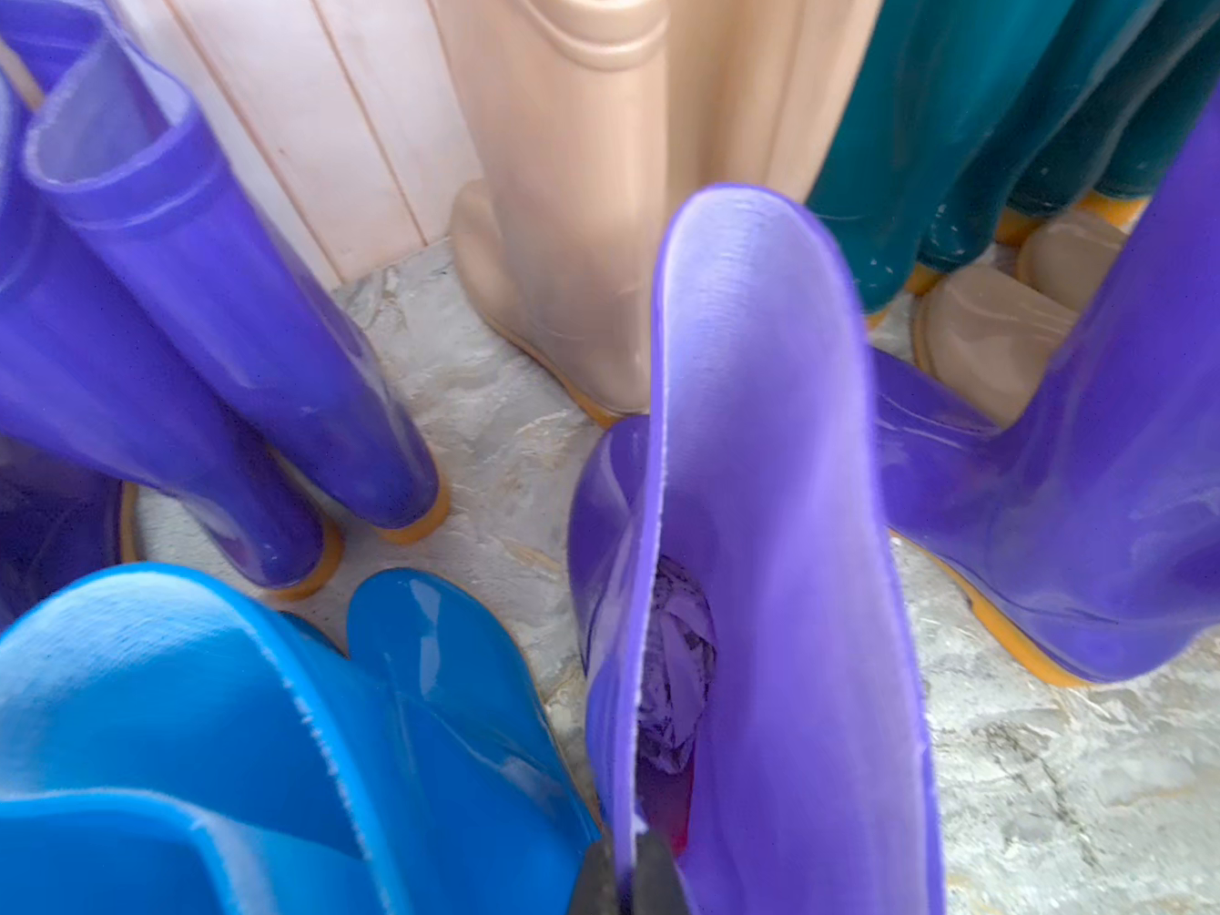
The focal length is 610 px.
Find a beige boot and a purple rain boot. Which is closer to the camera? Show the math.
Beige boot: at (991, 331), depth ≈ 37.6 cm
Purple rain boot: at (123, 157), depth ≈ 17.2 cm
Compare the depths: 17.2 < 37.6
Answer: purple rain boot
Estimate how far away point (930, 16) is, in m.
0.27
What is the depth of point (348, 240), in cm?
50.0
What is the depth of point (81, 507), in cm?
39.0
